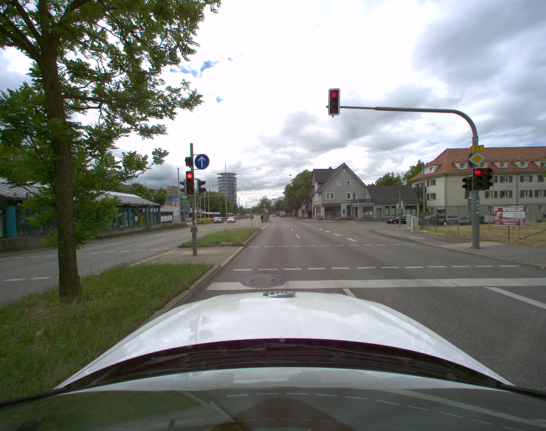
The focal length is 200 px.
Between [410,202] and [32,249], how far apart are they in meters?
48.8

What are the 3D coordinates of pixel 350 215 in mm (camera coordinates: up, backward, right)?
(-200, -44886, 16270)

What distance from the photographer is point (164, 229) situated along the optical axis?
27.1 m

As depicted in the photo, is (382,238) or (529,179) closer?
(382,238)

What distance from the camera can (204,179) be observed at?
7829 mm

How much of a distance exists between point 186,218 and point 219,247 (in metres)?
61.2

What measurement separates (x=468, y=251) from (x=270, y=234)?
1090 centimetres

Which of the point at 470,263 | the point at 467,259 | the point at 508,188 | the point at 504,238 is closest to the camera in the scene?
the point at 470,263

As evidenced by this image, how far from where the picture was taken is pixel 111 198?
372 centimetres

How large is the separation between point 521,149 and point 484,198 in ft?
54.0

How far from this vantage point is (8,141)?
2653 millimetres

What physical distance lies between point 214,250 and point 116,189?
18.1 feet

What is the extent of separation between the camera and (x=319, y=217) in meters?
43.7

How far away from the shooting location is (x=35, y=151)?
3003 mm

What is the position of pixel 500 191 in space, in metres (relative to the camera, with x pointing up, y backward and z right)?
(4.42, -39.47, 43.22)

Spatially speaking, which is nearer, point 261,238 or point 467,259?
point 467,259

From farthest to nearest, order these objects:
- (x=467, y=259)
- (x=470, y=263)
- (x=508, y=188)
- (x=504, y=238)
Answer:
(x=508, y=188) > (x=504, y=238) > (x=467, y=259) > (x=470, y=263)

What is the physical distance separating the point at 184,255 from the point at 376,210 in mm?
39033

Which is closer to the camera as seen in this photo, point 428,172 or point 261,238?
point 261,238

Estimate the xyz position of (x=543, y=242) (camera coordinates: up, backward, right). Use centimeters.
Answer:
(-113, -838, 1096)

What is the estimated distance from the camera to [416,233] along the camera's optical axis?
13.3m

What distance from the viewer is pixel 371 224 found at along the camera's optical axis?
3187 cm

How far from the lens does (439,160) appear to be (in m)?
43.6
